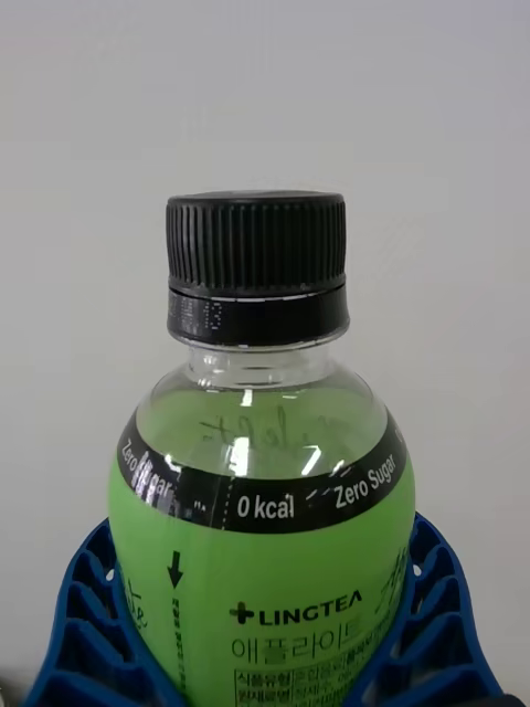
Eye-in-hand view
Prompt: The surface at <77, 23> — depth?
Response: roughly 18.4 centimetres

Prompt: What's the depth to the surface at <178, 104>?
Response: roughly 18.8 centimetres

Prompt: Along the viewing direction, how far away is the surface at <41, 355>?
Response: roughly 21.4 centimetres

Prompt: What is the distance between the camera and the surface at <46, 288>?
Response: roughly 20.8 centimetres

Prompt: Depth of the surface at <25, 571> from the viewer?
Response: roughly 24.3 centimetres

